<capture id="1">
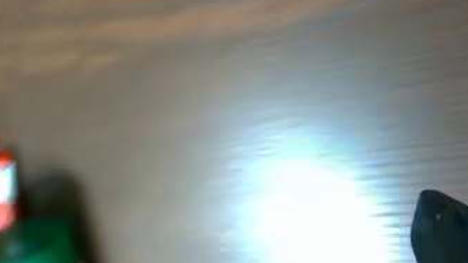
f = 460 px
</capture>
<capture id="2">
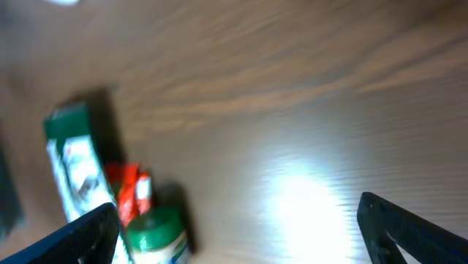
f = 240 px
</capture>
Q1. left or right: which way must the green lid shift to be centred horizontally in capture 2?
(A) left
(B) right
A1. B

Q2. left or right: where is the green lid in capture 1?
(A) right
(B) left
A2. B

